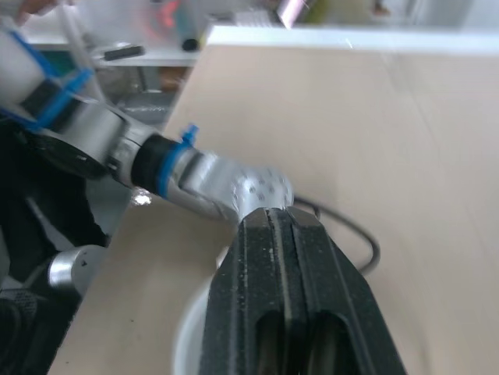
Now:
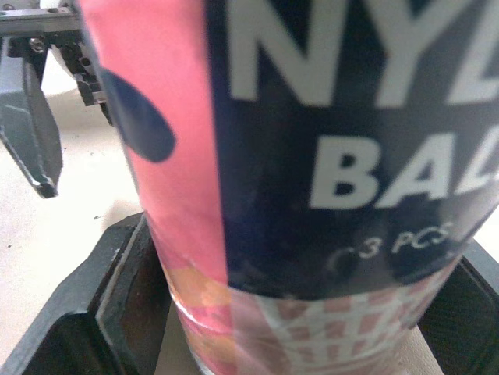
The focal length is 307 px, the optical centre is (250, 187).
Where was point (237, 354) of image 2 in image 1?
out of view
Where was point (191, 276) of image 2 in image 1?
out of view
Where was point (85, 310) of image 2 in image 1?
out of view
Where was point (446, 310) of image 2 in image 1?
out of view
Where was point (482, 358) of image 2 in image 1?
out of view
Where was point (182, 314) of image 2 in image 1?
out of view
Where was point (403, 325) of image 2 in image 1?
out of view
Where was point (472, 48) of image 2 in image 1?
out of view
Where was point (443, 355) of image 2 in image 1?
out of view
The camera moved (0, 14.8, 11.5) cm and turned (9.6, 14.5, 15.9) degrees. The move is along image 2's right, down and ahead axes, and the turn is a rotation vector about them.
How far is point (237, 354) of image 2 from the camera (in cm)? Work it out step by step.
Same point in image 1: out of view, so can't triangulate
Depth by eye ≈ 6.0 cm
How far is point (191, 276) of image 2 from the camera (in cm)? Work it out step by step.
Same point in image 1: out of view, so can't triangulate
Depth by eye ≈ 5.4 cm
